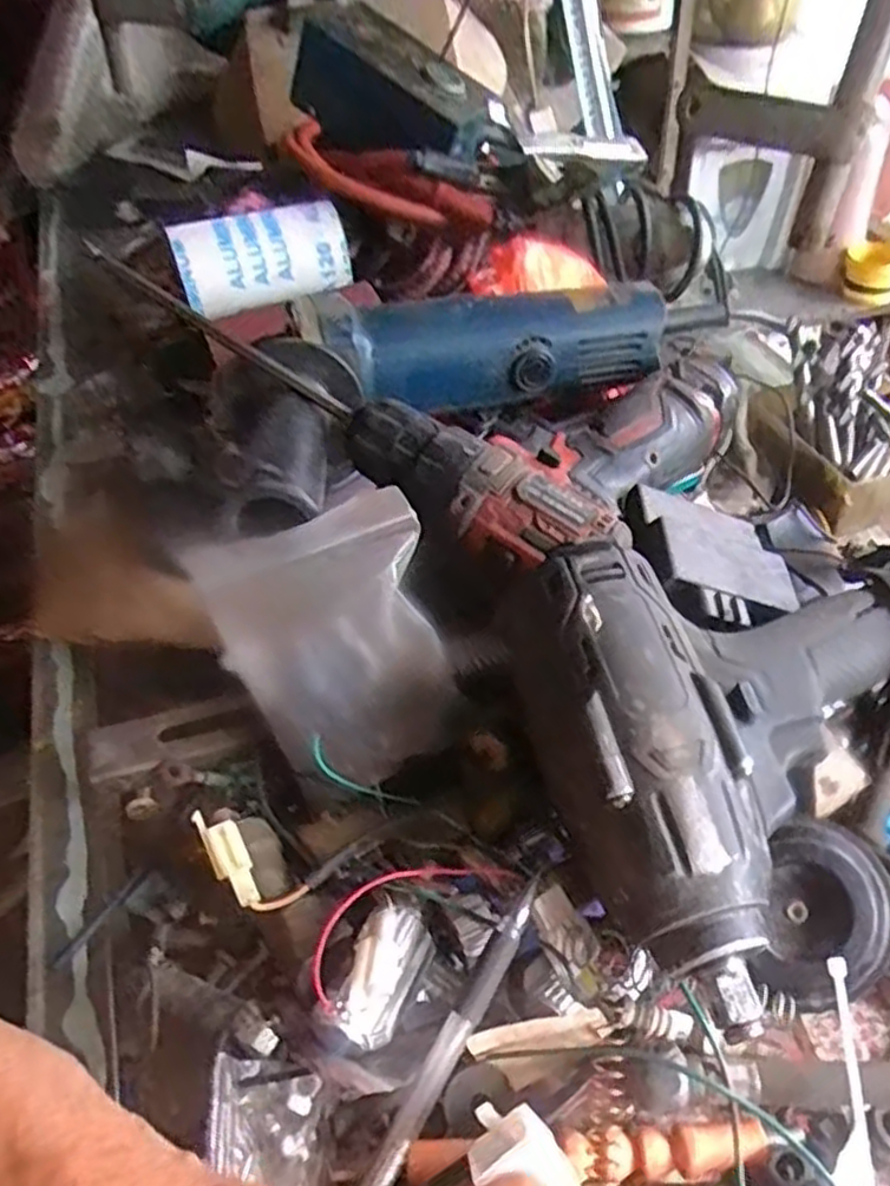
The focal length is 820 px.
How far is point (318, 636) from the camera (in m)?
0.308
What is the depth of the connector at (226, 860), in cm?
30.0
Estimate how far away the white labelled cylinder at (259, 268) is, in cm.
59.4
